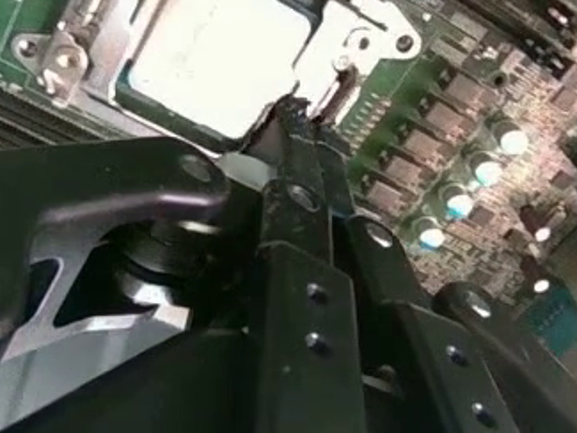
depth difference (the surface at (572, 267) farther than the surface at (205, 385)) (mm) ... 161
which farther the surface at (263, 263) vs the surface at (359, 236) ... surface at (359, 236)
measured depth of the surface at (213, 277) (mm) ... 113
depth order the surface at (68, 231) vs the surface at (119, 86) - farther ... surface at (119, 86)
